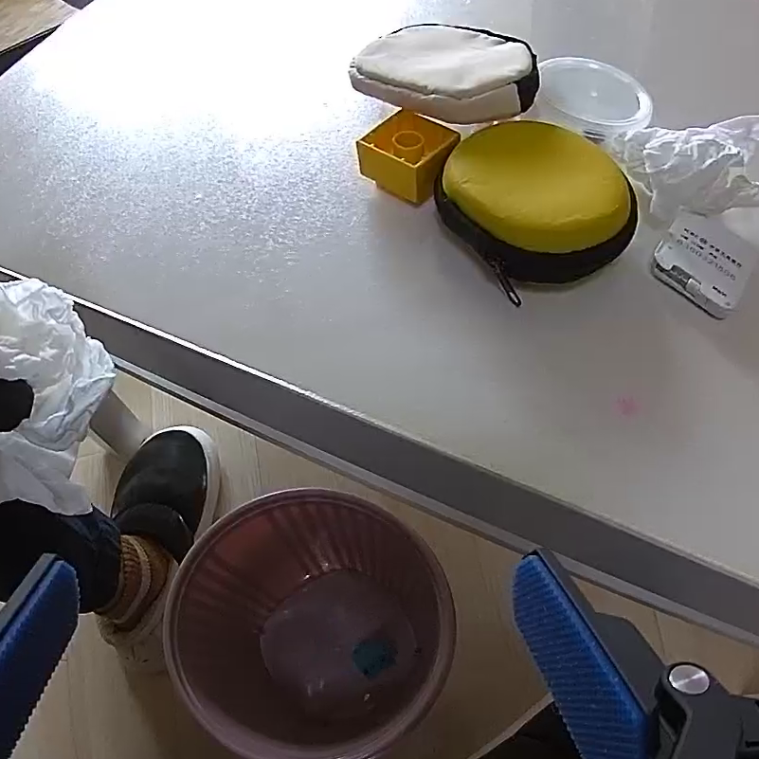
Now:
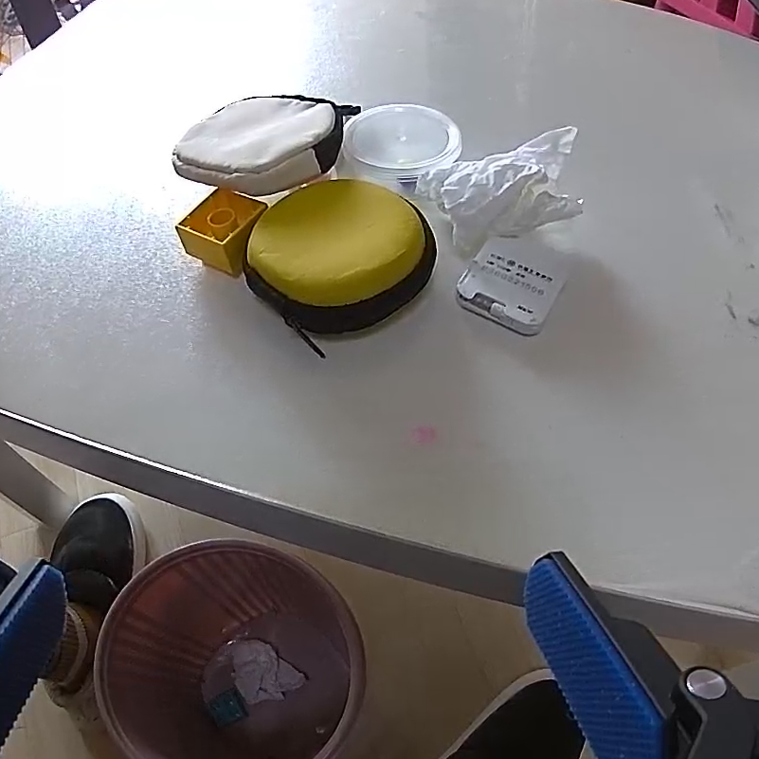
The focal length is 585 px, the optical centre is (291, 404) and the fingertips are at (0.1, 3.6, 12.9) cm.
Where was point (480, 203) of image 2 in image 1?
[684, 174]
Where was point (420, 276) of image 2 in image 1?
[625, 237]
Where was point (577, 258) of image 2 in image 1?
out of view
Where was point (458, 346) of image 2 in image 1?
[656, 316]
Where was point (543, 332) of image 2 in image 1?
[731, 316]
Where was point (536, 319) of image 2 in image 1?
[729, 303]
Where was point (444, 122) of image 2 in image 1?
[634, 87]
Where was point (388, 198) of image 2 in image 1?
[591, 150]
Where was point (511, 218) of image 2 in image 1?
[708, 195]
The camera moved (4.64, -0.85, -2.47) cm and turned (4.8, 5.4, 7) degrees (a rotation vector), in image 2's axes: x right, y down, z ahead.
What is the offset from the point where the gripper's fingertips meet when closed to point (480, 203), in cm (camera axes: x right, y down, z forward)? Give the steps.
In image 1: (684, 174)
Lens distortion: too large to triangulate
Estimated depth ≈ 22.2 cm
Right of the camera ≈ 7.8 cm
Down from the camera ≈ -8.3 cm
Offset = (right, down, depth) − fingertips = (7.8, -8.3, 22.2) − (0.1, 3.6, 12.9) = (7.7, -11.9, 9.3) cm
Between the fingers? no
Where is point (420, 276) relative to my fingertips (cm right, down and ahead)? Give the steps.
In image 1: (625, 237)
Lens distortion: too large to triangulate
Estimated depth ≈ 22.3 cm
Right of the camera ≈ 5.1 cm
Down from the camera ≈ -5.1 cm
Offset = (right, down, depth) − fingertips = (5.1, -5.1, 22.3) − (0.1, 3.6, 12.9) = (5.0, -8.7, 9.4) cm
Between the fingers? no
